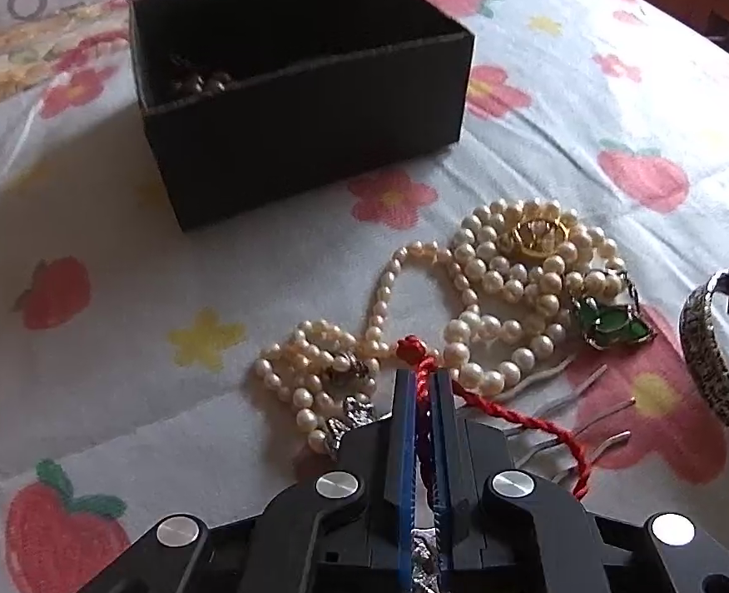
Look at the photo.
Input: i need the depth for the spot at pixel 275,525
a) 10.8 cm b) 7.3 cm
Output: b
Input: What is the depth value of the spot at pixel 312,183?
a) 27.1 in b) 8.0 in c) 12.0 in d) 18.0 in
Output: b
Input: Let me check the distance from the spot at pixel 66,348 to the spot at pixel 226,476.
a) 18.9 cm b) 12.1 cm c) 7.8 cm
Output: c
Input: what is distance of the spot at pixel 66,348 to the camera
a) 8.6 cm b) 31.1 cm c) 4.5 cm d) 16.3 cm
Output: d
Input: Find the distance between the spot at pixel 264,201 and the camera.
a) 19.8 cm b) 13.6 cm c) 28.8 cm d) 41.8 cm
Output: a
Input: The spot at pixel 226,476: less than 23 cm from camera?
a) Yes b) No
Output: a
